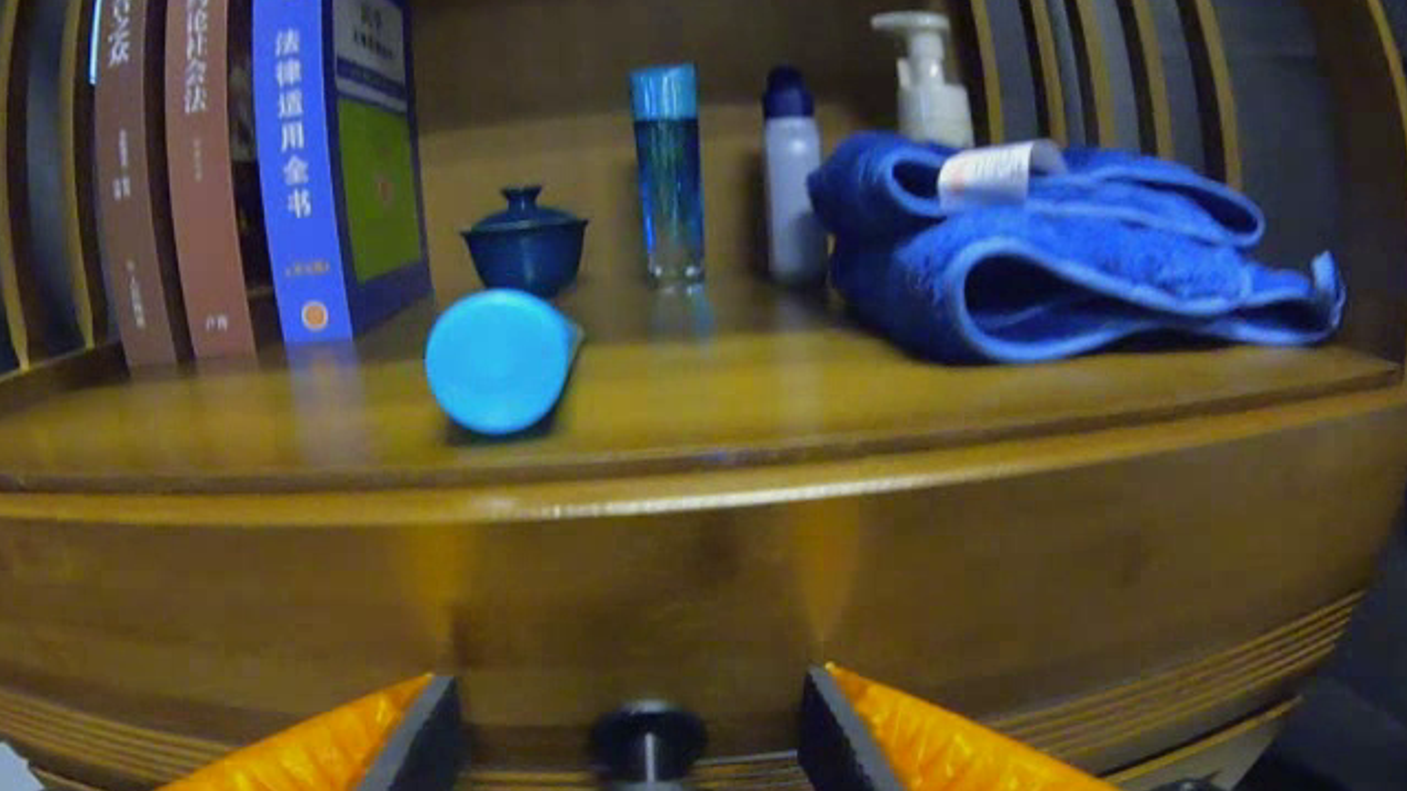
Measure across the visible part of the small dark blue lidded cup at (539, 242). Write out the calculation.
Actual size ≈ 6.2 cm
Endpoints: (467, 229), (581, 250)
Size in the image = √((581 − 467)² + (250 − 229)²) = 116 px
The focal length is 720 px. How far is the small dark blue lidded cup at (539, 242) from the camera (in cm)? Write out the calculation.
Depth = focal length × actual size ÷ size in the image = 720 × 6.2 ÷ 116 = 38.5 cm
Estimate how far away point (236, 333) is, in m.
0.32
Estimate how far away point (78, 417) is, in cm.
20.6
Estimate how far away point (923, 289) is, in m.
0.19
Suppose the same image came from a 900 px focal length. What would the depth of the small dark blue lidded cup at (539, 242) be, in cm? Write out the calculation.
Depth = focal length × actual size ÷ size in the image = 900 × 6.2 ÷ 116 = 48.1 cm
